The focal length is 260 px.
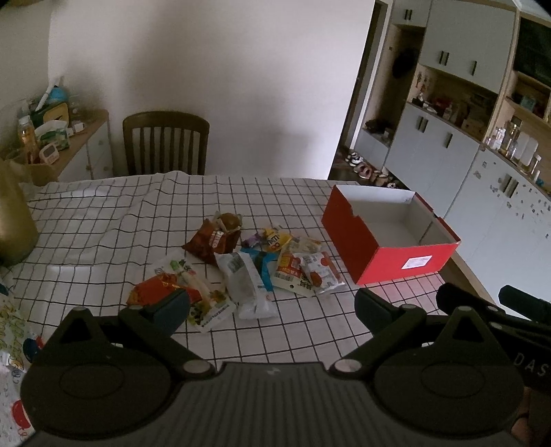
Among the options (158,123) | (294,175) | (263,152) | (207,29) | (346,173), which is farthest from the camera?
(346,173)

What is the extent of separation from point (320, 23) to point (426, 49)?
166.0 centimetres

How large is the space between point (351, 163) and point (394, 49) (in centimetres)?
161.4

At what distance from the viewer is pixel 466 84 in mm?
1575

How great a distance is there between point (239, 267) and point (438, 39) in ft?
8.872

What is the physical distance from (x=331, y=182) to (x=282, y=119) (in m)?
0.650

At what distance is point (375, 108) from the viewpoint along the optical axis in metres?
2.819

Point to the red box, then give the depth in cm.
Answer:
(393, 253), 44.3 cm

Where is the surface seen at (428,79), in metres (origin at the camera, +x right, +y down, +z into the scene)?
(1.638, -1.582, 2.010)

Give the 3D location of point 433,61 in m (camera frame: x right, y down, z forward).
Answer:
(1.525, -1.589, 1.696)

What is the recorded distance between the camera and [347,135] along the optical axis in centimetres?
316.0

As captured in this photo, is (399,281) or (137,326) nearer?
(137,326)

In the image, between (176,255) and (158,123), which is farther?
(158,123)

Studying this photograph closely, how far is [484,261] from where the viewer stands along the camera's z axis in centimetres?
151.9

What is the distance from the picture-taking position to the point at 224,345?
350 millimetres

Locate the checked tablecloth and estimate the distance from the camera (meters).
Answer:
[103,234], 0.466 meters

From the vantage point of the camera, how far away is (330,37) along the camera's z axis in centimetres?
101.6

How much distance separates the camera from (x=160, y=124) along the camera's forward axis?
3.537 ft

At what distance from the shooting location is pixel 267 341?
36.9cm
